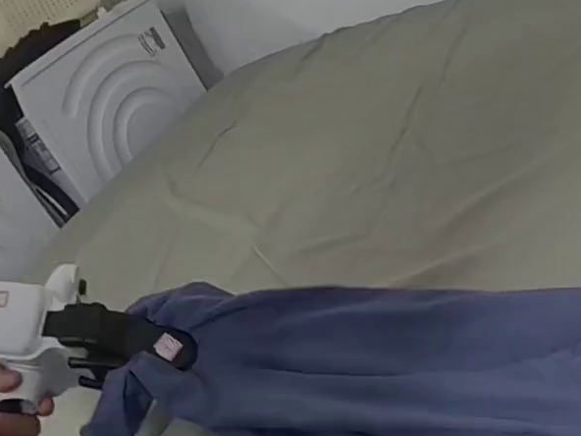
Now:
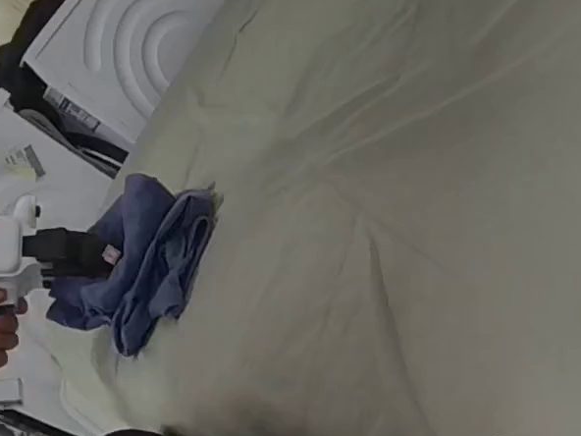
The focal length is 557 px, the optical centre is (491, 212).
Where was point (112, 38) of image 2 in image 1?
[92, 94]
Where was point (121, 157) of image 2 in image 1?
[71, 210]
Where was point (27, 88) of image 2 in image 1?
[5, 111]
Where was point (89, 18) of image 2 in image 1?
[78, 66]
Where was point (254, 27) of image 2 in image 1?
[235, 137]
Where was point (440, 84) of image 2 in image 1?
[405, 251]
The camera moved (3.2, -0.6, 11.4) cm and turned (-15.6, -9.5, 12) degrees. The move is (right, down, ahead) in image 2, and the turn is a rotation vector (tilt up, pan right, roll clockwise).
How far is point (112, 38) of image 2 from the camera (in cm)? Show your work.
Match in image 1: (92, 94)
Lens distortion: too large to triangulate
Estimated depth ≈ 111.7 cm
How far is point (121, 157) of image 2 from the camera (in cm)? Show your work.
Match in image 1: (71, 210)
Lens distortion: too large to triangulate
Estimated depth ≈ 115.4 cm
